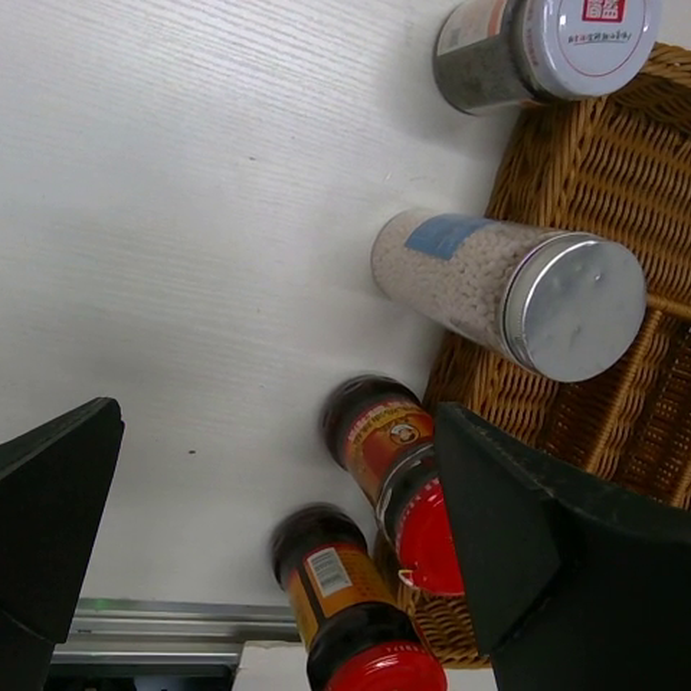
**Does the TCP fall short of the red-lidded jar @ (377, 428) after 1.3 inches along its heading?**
Yes.

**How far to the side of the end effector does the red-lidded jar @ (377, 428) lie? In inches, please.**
Something like 2.0 inches right.

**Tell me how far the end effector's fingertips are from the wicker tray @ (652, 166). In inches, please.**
Approximately 13.8 inches.

